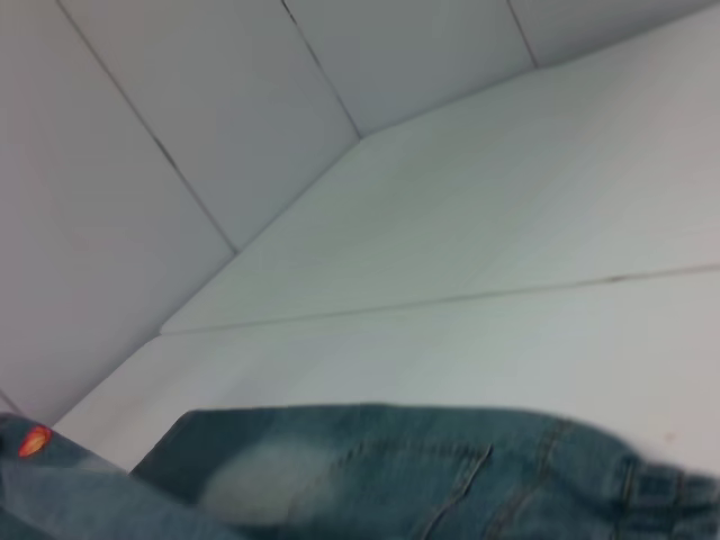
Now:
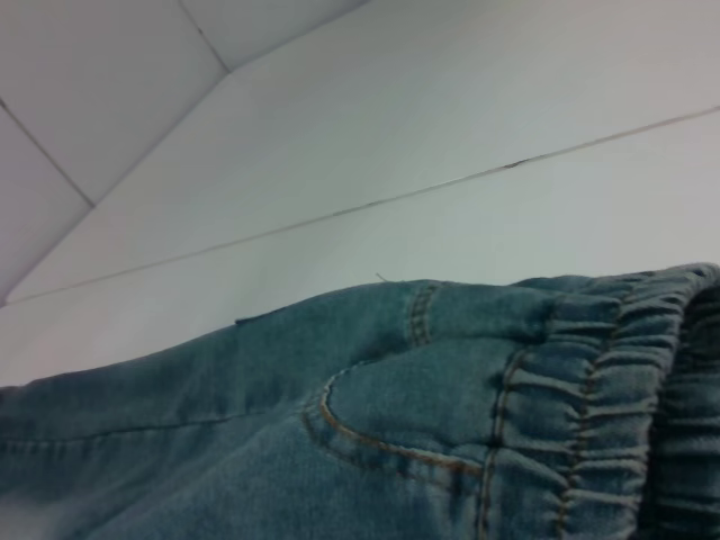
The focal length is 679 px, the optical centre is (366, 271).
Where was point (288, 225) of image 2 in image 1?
[411, 302]
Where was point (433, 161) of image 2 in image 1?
[545, 262]
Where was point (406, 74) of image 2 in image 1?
[526, 169]
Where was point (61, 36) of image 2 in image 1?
[225, 106]
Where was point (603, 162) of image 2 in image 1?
[697, 291]
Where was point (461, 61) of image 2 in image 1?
[578, 164]
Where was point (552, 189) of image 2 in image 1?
[649, 309]
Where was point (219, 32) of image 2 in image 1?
[357, 103]
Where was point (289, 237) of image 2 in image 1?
[412, 314]
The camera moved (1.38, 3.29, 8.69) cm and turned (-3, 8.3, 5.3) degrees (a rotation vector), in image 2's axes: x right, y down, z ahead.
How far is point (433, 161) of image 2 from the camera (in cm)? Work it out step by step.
In image 1: (545, 262)
Lens distortion: small
Corrected for the turn = (545, 262) rotated by (3, -8.3, -5.3) degrees = (440, 215)
Shift in y = 215 - 161 = 54 px
Pixels from centre = 215 - 271 = -56 px
Depth = (focal length * move down - pixels from centre * move ahead) / shift = (679 * 3.29 - (-56) * 8.69) / 54 = (2233.91 - (-486.64)) / 54 = 2720.55 / 54 = 50.4 cm
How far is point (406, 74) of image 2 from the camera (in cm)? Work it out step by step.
In image 1: (526, 169)
Lens distortion: small
Corrected for the turn = (526, 169) rotated by (3, -8.3, -5.3) degrees = (415, 125)
Shift in y = 125 - 74 = 51 px
Pixels from centre = 125 - 271 = -146 px
Depth = (focal length * move down - pixels from centre * move ahead) / shift = (679 * 3.29 - (-146) * 8.69) / 51 = (2233.91 - (-1268.74)) / 51 = 3502.65 / 51 = 68.7 cm
